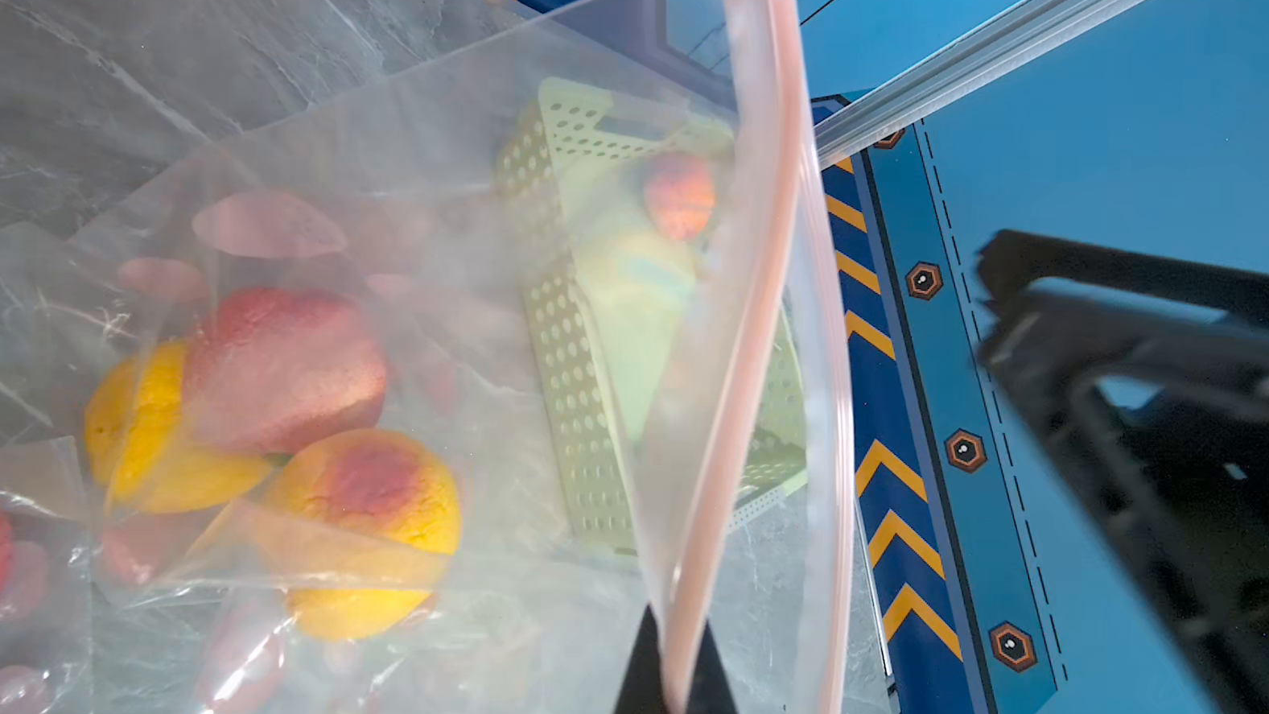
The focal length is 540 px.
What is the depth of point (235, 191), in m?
0.283
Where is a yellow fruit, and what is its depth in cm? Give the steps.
Position in the image: (161, 476)
Opposite edges: (111, 371), (206, 508)
Apparent span = sqrt((206 - 111)^2 + (508 - 371)^2) = 167 px
Real span: about 7.1 cm
Depth = focal length * real span / apparent span = 540 * 7.1 / 167 = 23.0 cm
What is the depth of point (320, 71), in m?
0.332
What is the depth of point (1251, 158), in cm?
48.5
